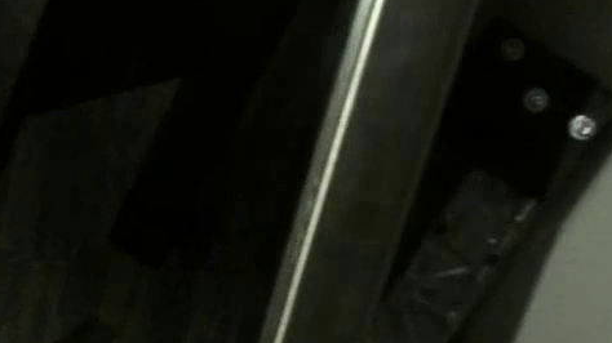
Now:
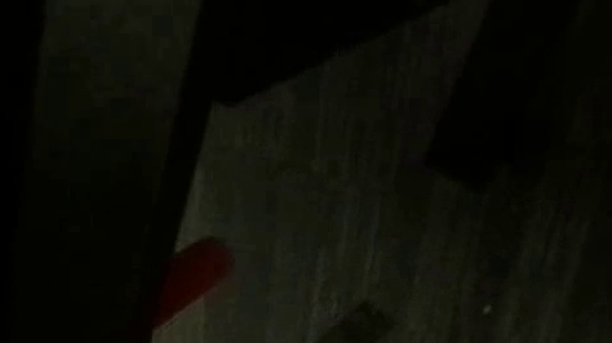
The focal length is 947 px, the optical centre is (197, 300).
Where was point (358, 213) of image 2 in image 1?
[42, 289]
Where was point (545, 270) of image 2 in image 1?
out of view
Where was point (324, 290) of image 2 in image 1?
out of view
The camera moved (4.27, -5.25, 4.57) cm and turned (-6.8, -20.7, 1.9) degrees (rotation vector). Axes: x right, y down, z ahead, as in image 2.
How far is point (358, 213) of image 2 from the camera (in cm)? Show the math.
In image 1: (42, 289)
Lens distortion: small
Without the rotation = (42, 289) rotated by (6.8, 20.7, -1.9) degrees = (386, 174)
Parallax in y = 174 - 213 = -39 px
Pixels from centre = 174 - 300 = -126 px
Depth = (focal length * move down - pixels from centre * move ahead) / parallax = (947 * (-5.25) - (-126) * 4.57) / (-39) = (-4971.75 - (-575.82)) / (-39) = -4395.93 / (-39) = 112.7 cm
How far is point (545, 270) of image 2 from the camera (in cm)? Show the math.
In image 1: out of view, so can't triangulate
Estimated depth ~ 101.1 cm
